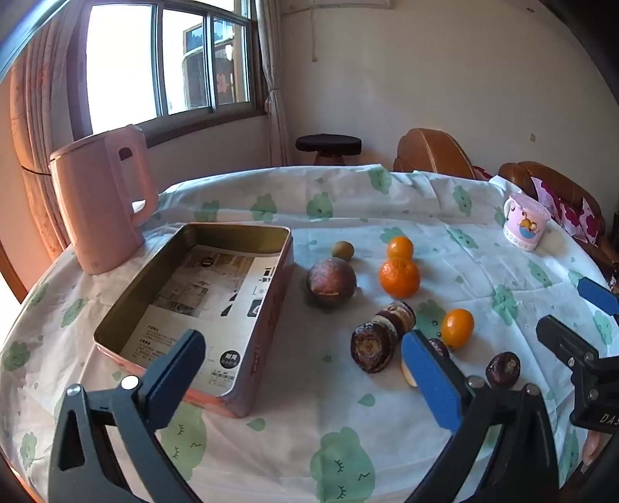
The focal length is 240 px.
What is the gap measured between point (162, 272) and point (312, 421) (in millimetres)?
231

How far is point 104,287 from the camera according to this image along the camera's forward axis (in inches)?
10.18

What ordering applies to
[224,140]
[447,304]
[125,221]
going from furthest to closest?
[224,140]
[125,221]
[447,304]

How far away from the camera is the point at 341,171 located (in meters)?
0.392

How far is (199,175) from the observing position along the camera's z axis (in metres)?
1.390

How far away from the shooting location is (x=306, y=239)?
0.332 metres

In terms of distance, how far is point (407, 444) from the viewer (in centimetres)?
12.4

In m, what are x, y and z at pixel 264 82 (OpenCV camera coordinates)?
(-0.360, -1.719, 1.733)

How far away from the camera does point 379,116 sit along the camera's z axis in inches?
77.06

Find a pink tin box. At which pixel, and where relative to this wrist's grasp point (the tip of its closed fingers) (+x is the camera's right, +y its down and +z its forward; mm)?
(271, 306), offset (-27, 1, 68)

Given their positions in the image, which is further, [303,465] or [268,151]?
[268,151]

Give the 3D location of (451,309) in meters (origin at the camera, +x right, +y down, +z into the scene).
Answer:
(0.164, 0.050, 0.221)

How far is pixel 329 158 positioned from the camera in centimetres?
194.2

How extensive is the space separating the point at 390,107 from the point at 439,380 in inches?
100.54

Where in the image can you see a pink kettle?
[101, 201]

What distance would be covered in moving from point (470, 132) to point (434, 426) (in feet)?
9.031

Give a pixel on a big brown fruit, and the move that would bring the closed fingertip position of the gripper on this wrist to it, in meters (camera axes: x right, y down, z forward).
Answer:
[332, 282], offset (0.026, -0.019, 0.080)

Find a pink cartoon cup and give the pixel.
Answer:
(524, 223)

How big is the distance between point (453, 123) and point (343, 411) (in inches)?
106.20

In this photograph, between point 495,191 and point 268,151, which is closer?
point 495,191

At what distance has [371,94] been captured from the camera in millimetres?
1834
